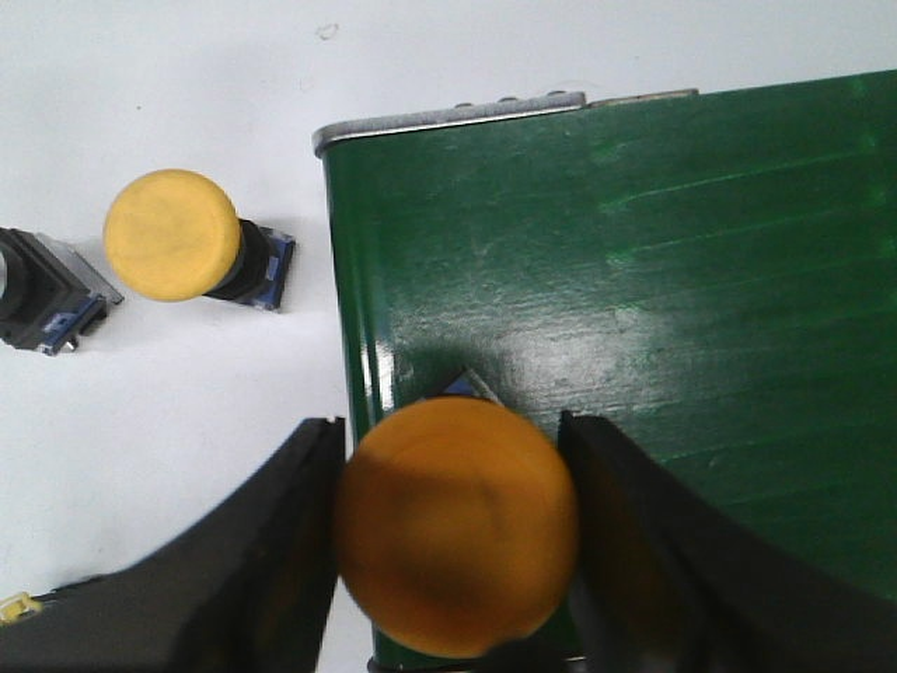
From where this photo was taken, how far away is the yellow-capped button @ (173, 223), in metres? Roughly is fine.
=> 0.19 metres.
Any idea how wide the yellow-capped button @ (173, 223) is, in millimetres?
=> 38 millimetres.
